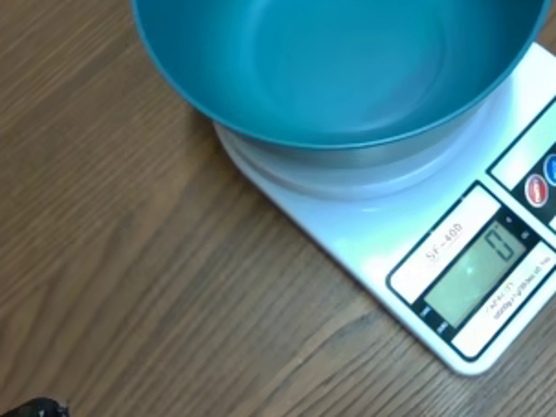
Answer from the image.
[INFO] point 41,184 camera range (inches): 13.7
[INFO] point 371,131 observed depth (inches): 11.1
[INFO] estimated depth of point 116,208 (inches): 13.1
[INFO] depth at point 492,226 (inches): 10.6
[INFO] depth of point 452,8 (inches): 11.2
